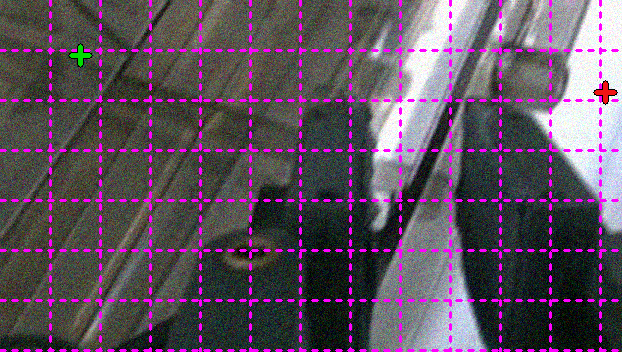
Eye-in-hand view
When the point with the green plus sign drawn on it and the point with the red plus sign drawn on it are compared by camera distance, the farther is the point with the red plus sign drawn on it.
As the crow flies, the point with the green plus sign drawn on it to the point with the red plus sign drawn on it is 0.118 meters.
